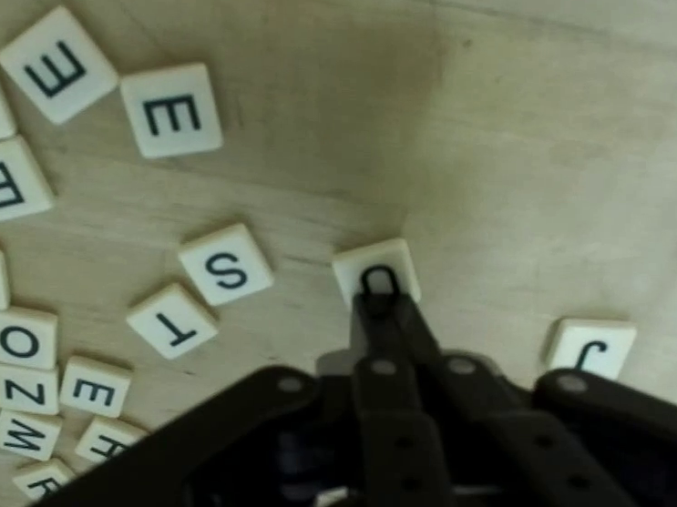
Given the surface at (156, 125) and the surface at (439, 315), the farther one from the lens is the surface at (439, 315).
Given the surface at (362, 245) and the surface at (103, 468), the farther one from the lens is the surface at (362, 245).
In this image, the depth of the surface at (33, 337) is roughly 6.9 inches.
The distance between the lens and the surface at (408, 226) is 6.5 inches.
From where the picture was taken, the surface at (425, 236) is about 6.6 inches away.
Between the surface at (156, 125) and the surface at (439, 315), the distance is 3.5 inches.
